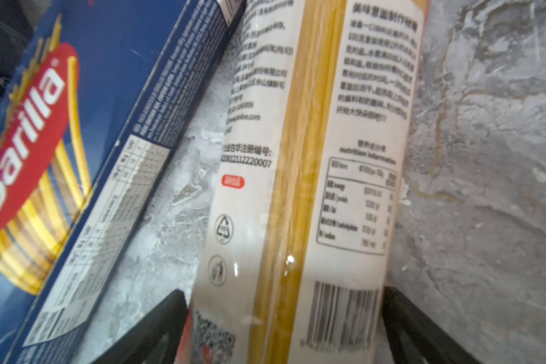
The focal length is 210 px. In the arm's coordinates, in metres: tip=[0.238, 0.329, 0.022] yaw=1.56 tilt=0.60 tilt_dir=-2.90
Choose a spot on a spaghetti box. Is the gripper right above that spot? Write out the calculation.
Spaghetti box: pixel (112, 74)
Spot straight below the gripper: (280, 299)
Error right in the image ≈ -0.063 m
Error up in the image ≈ 0.090 m
Image right, in the arm's axes = (cos(yaw), sin(yaw)) = (cos(1.56), sin(1.56)) = (0.011, 1.000)
Image up, in the arm's axes = (-sin(yaw), cos(yaw)) = (-1.000, 0.011)
Move = error right × image right + error up × image up = -0.063 × (0.011, 1.000) + 0.090 × (-1.000, 0.011) = (-0.091, -0.062) m
Target = tip + move = (0.238, 0.329) + (-0.091, -0.062) = (0.147, 0.267) m
Distance to move = √((-0.091)² + (-0.062)²) = 0.110 m
Lined up (within 0.02 m)? 0.110 ≥ 0.02, so no
